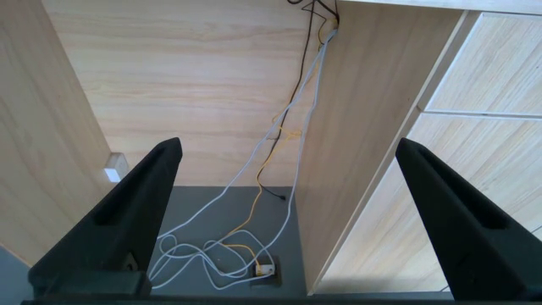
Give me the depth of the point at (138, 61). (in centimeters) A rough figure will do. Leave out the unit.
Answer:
86
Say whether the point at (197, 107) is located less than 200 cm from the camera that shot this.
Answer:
yep
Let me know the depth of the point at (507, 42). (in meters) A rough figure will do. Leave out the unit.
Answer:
0.32
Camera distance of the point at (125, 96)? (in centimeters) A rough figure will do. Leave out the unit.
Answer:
94
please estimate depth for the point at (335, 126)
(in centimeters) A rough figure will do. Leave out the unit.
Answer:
75
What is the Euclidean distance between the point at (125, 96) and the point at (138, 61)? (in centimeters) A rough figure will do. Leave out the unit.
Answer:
14
